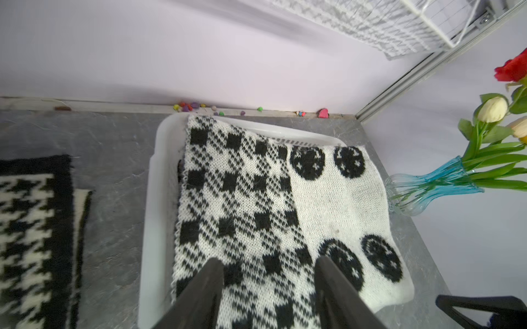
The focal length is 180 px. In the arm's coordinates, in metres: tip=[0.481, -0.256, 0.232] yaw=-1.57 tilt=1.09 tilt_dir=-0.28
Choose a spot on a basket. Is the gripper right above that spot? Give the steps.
Basket: pixel (163, 189)
Spot straight below the gripper: (192, 276)
Error right in the picture: about -0.061 m
Error up in the picture: about 0.071 m
Picture right, in the arm's axes = (cos(yaw), sin(yaw)) = (cos(-1.57), sin(-1.57)) = (0.001, -1.000)
Picture up, in the arm's axes = (-sin(yaw), cos(yaw)) = (1.000, 0.001)
Move = error right * picture right + error up * picture up = -0.061 * (0.001, -1.000) + 0.071 * (1.000, 0.001) = (0.071, 0.061) m
Target = tip + move = (0.481, -0.256) + (0.071, 0.061) = (0.552, -0.195) m
Length of the move = sqrt(0.071^2 + 0.061^2) = 0.094 m
Lined up (within 0.02 m)? 0.094 >= 0.02, so no
